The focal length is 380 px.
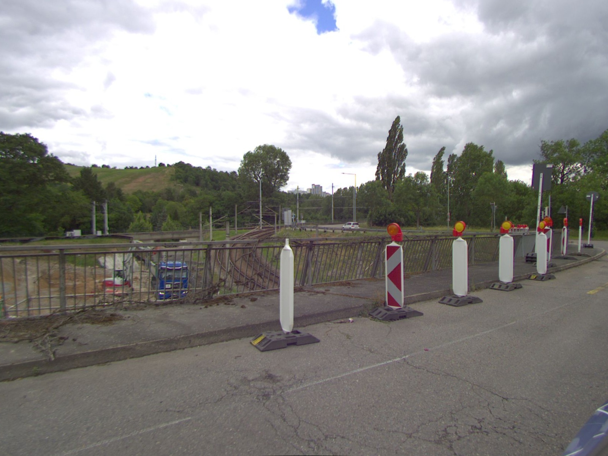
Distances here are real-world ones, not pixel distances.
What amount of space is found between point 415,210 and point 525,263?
5427 cm

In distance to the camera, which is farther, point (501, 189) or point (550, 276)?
point (501, 189)

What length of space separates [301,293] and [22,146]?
66388 mm

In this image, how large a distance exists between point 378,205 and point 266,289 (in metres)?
41.5

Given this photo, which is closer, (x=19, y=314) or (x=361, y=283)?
(x=361, y=283)

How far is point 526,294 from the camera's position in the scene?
7922 mm

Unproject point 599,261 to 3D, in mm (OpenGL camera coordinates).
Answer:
(11640, -1261, -14790)

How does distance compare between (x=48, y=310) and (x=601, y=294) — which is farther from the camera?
(x=48, y=310)

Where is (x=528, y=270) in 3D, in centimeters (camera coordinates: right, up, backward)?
(639, -116, -1071)

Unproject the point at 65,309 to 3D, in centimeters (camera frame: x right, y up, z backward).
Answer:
(-1923, -634, -3062)

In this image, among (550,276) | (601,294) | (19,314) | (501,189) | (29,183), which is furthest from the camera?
(29,183)

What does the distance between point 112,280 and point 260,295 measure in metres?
16.2

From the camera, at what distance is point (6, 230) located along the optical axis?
7096 centimetres

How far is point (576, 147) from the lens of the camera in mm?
63109

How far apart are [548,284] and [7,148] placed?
284 feet

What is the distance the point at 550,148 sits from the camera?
67.6m

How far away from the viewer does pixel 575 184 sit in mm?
57124

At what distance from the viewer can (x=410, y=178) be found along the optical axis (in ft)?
202

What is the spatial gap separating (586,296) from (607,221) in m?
68.0

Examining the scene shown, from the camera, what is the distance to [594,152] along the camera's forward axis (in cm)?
6607

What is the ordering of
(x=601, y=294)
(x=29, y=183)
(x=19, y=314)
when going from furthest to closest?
(x=29, y=183) → (x=19, y=314) → (x=601, y=294)

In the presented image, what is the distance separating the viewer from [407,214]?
257 ft

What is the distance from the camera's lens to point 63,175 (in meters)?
79.6
